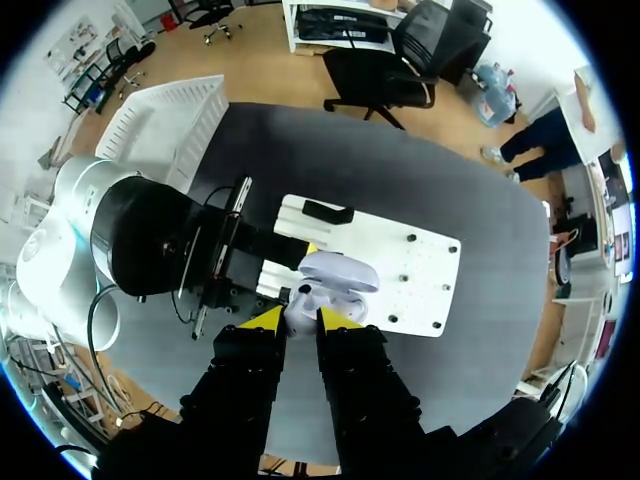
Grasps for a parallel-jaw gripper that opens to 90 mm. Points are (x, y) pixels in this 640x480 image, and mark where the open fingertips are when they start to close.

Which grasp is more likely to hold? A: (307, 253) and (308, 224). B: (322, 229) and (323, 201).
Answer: B

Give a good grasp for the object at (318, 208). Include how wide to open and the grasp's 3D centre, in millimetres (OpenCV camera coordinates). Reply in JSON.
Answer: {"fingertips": [[324, 230], [330, 201]], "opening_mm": 43, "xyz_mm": [27, -24, 296]}

